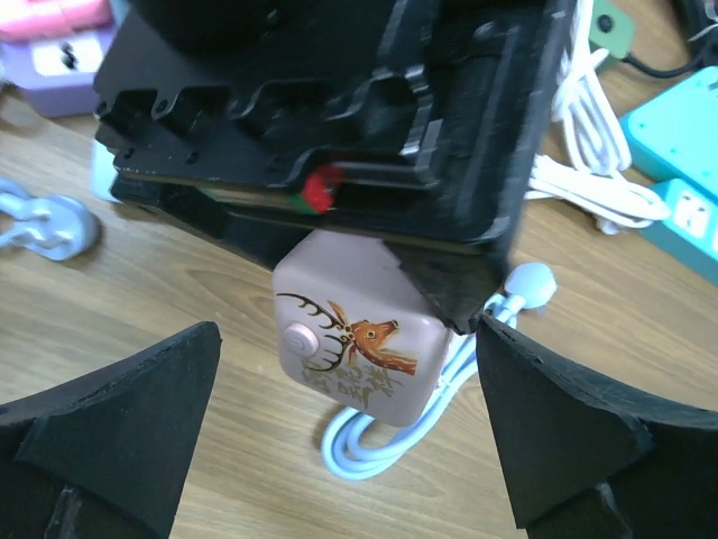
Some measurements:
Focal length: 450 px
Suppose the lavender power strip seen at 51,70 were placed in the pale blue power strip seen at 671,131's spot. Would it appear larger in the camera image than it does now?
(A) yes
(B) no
B

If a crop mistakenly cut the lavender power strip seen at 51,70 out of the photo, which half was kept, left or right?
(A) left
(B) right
B

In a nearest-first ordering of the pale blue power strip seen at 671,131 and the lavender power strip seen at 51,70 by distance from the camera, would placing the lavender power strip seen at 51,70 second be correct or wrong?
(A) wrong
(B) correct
A

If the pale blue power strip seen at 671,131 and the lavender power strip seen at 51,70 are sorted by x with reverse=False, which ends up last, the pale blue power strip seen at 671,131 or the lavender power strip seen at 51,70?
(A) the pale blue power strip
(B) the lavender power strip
A

